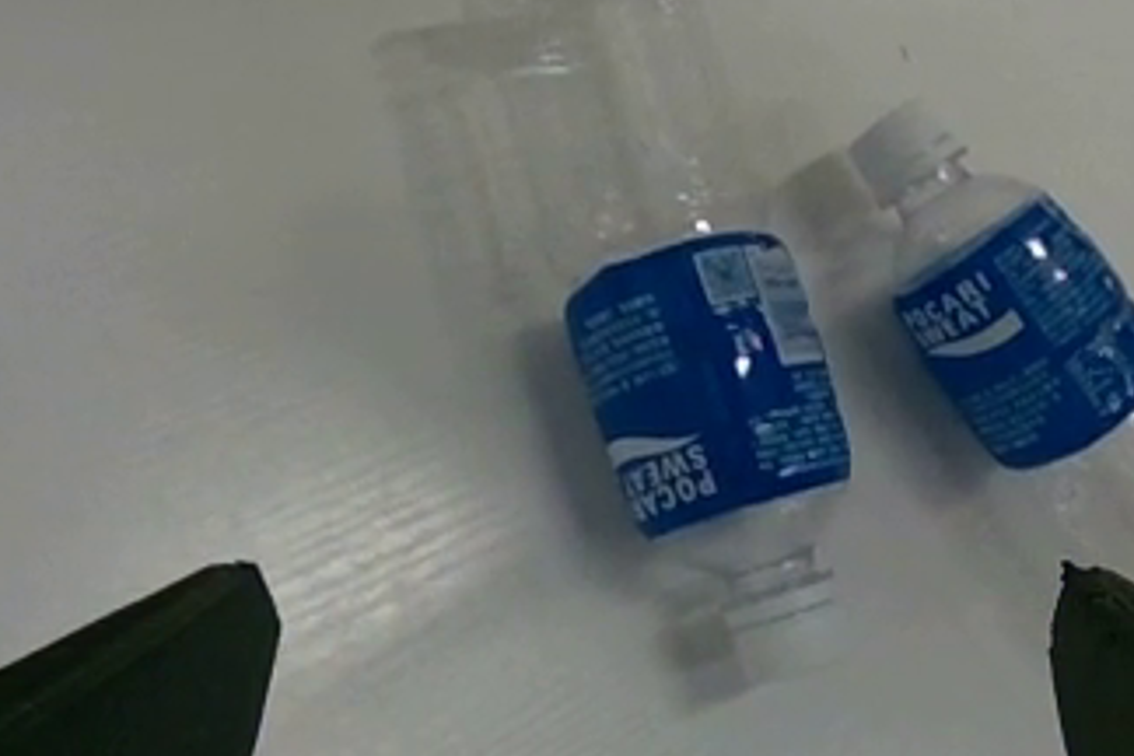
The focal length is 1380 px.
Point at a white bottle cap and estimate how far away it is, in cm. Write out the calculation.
Pixel: (901, 145)
Opposite edges: (862, 178), (939, 123)
Span in the image = √((939 - 862)² + (178 - 123)²) = 95 px
Actual span ≈ 2.8 cm
Distance from the camera = focal length × actual span / span in the image = 1380 × 2.8 / 95 = 40.7 cm
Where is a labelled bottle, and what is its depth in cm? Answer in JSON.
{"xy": [1051, 358], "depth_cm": 40.7}
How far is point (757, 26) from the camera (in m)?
0.446
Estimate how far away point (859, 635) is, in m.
0.411
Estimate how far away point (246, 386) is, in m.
0.345
